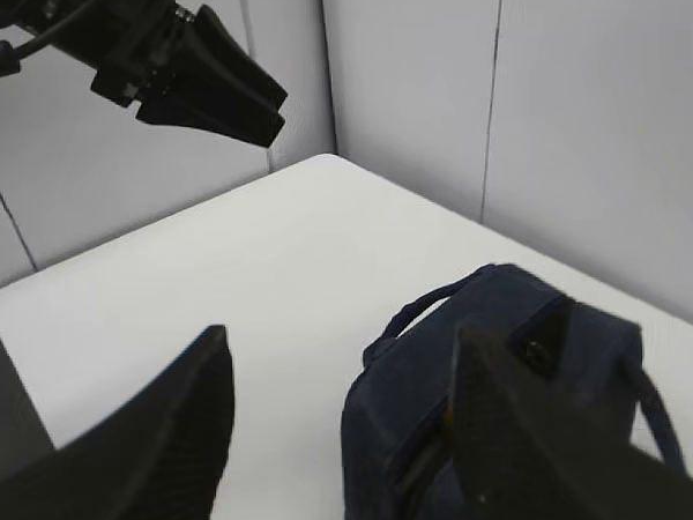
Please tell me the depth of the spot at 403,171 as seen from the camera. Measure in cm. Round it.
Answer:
101
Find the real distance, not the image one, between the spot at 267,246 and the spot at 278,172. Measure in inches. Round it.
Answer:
9
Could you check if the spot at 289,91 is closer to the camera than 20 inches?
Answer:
no
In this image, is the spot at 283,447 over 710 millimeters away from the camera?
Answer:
no
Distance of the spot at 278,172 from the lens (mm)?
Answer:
1019
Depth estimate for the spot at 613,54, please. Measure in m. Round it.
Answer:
0.60
